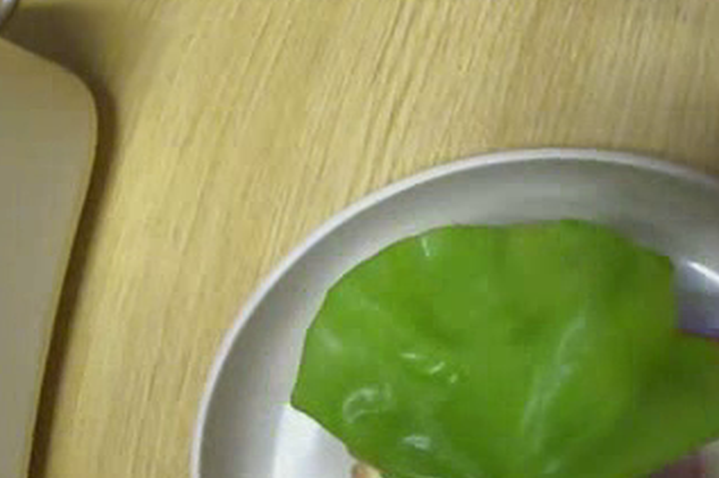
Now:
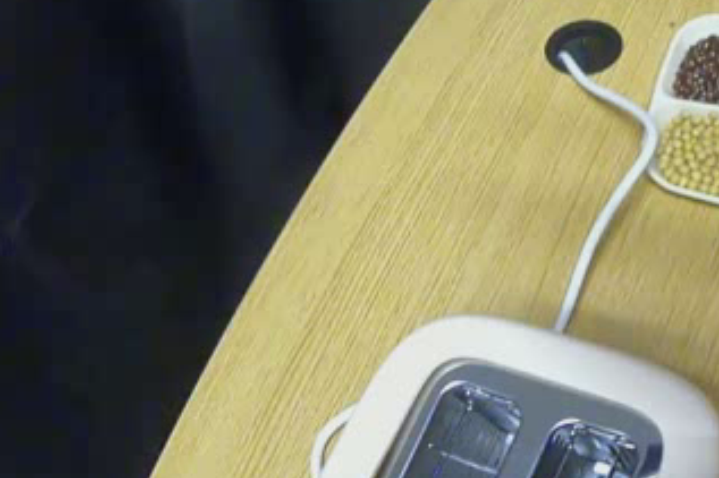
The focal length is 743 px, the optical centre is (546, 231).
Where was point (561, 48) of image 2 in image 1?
out of view
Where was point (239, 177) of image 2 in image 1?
out of view
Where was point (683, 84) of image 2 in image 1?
out of view
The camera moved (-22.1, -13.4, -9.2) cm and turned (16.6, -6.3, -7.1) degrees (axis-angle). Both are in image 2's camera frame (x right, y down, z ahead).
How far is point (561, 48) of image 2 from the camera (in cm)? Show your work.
In image 1: out of view, so can't triangulate
Estimated depth ≈ 55.5 cm
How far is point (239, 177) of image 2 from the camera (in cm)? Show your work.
In image 1: out of view, so can't triangulate
Estimated depth ≈ 96.4 cm
